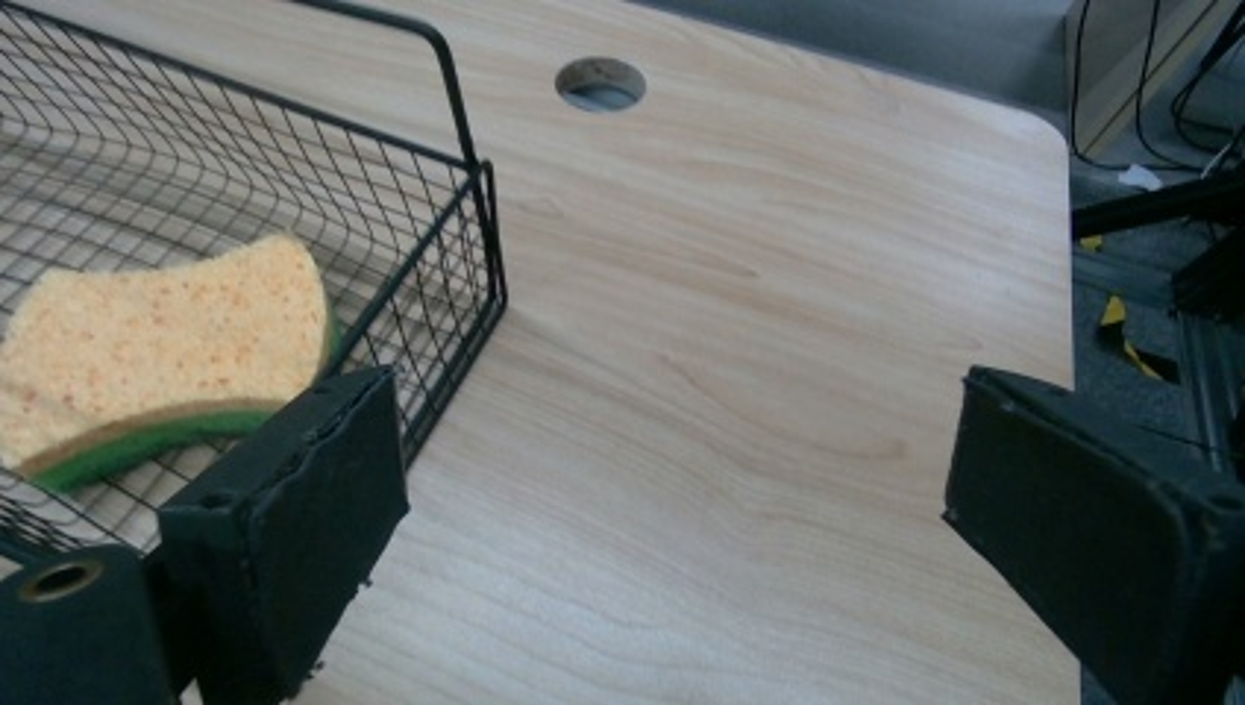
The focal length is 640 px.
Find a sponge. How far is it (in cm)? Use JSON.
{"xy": [157, 353], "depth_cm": 20.6}
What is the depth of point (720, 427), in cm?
23.8
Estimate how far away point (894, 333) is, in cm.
26.7
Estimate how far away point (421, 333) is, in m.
0.25
